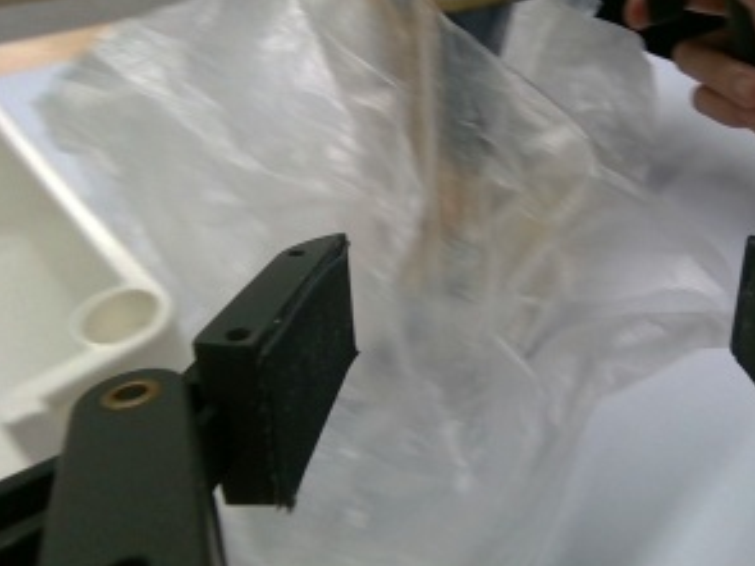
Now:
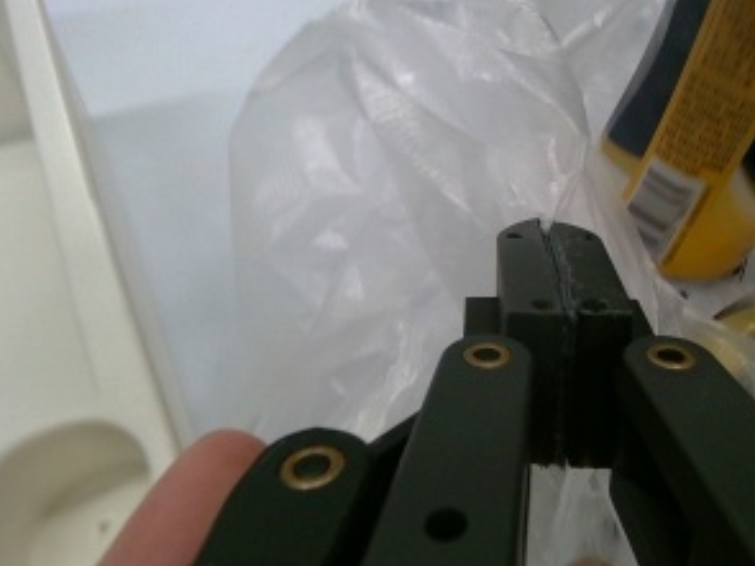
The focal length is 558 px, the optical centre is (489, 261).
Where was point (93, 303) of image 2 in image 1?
[109, 250]
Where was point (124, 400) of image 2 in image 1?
[137, 279]
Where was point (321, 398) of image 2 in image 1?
hidden
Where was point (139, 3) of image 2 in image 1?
[27, 132]
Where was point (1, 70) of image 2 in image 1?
out of view
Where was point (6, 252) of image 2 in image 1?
out of view
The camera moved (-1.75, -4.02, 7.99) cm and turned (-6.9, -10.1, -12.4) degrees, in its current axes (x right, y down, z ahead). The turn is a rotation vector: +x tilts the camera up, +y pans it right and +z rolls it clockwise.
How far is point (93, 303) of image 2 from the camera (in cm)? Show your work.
In image 1: (109, 250)
Lens distortion: small
With the camera's turn undone = (109, 250) rotated by (6.9, 10.1, 12.4) degrees = (250, 121)
Parallax in y = 121 - 303 = -182 px
Pixels from centre = 121 - 261 = -140 px
Depth = (focal length · move down - pixels from centre · move ahead) / parallax = (558 · (-4.02) - (-140) · 7.99) / (-182) = (-2243.16 - (-1118.6)) / (-182) = -1124.56 / (-182) = 6.2 cm
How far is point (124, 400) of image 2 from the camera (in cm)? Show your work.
In image 1: (137, 279)
Lens distortion: small
With the camera's turn undone = (137, 279) rotated by (6.9, 10.1, 12.4) degrees = (269, 153)
Parallax in y = 153 - 400 = -247 px
Pixels from centre = 153 - 261 = -108 px
Depth = (focal length · move down - pixels from centre · move ahead) / parallax = (558 · (-4.02) - (-108) · 7.99) / (-247) = (-2243.16 - (-862.92)) / (-247) = -1380.24 / (-247) = 5.6 cm
